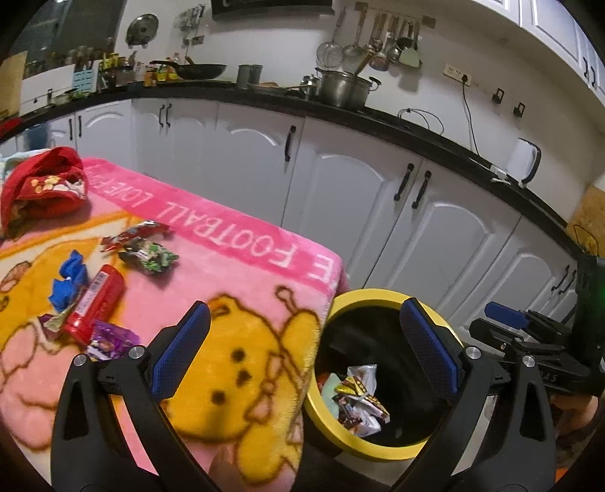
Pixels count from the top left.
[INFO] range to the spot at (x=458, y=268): 67.2 centimeters
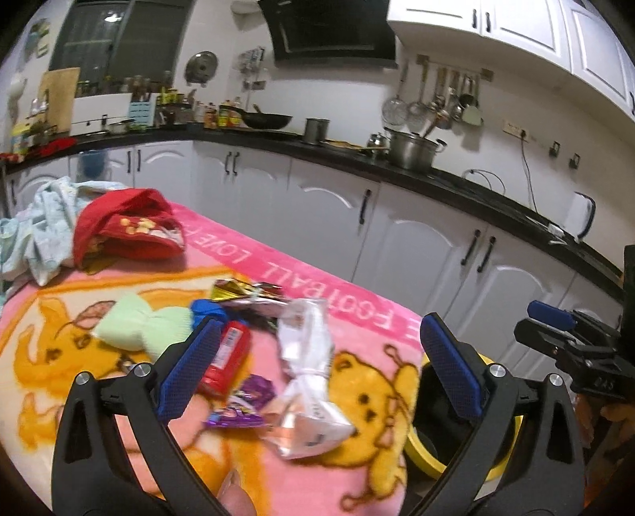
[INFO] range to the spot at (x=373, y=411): 22.2 centimeters
